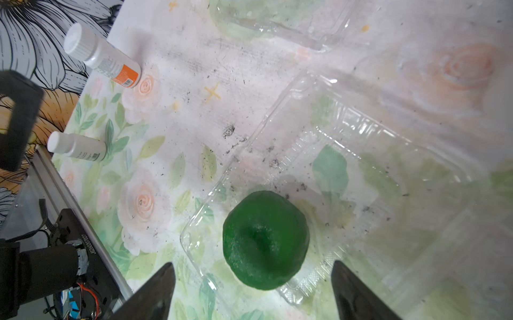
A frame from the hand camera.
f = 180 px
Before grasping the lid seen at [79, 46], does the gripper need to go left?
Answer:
Yes.
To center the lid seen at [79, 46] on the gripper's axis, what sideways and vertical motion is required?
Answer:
Move the gripper 22.0 centimeters to the left and 11.4 centimeters up.
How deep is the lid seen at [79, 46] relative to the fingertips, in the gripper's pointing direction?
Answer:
The lid seen at [79, 46] is 20.2 centimeters ahead.
